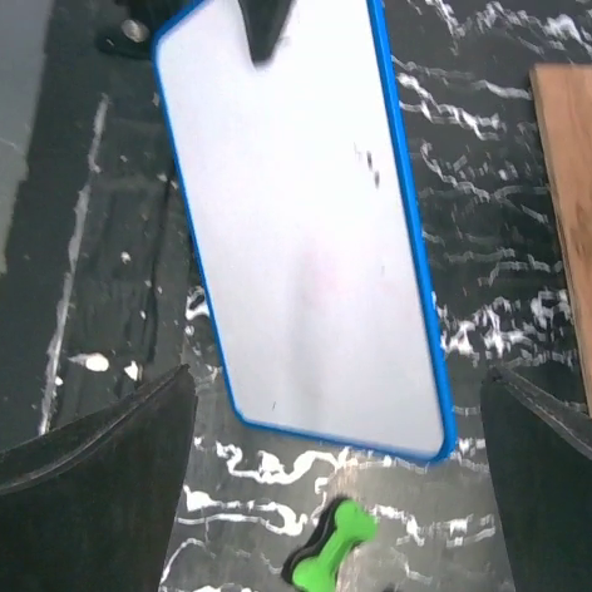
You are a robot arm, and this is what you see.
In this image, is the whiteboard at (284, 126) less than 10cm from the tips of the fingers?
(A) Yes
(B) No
B
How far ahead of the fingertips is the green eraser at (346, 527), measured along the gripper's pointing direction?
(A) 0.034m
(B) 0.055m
B
